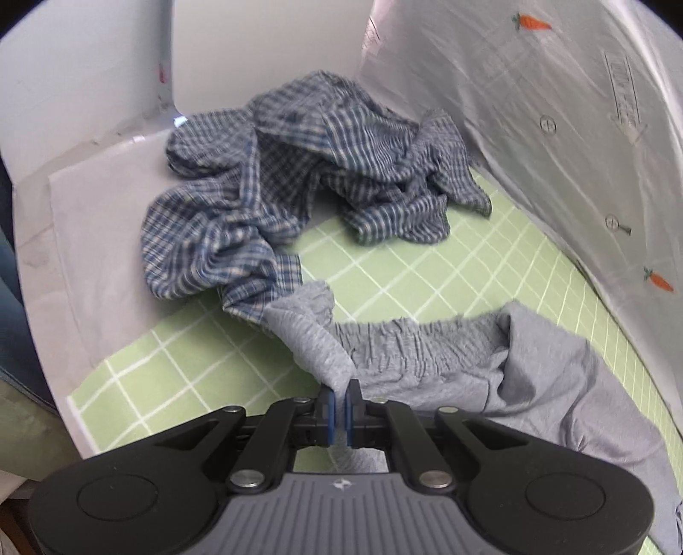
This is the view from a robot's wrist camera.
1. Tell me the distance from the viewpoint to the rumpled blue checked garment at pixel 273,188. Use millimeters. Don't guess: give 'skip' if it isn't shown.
The depth is 300 mm.
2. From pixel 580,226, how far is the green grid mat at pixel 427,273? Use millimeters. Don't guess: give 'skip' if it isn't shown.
It's about 345 mm.
